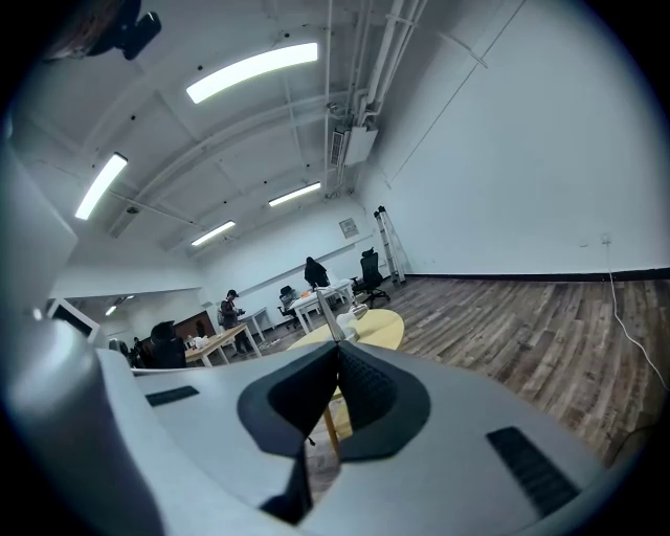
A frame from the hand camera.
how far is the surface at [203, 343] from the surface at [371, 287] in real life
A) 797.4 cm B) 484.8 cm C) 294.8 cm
C

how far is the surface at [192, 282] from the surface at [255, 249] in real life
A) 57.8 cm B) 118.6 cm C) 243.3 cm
C

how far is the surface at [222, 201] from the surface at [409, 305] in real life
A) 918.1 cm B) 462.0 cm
B

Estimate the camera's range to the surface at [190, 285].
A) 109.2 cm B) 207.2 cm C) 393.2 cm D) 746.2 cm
C

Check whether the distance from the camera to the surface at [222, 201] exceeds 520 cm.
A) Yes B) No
B

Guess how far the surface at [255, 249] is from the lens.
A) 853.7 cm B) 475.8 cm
B

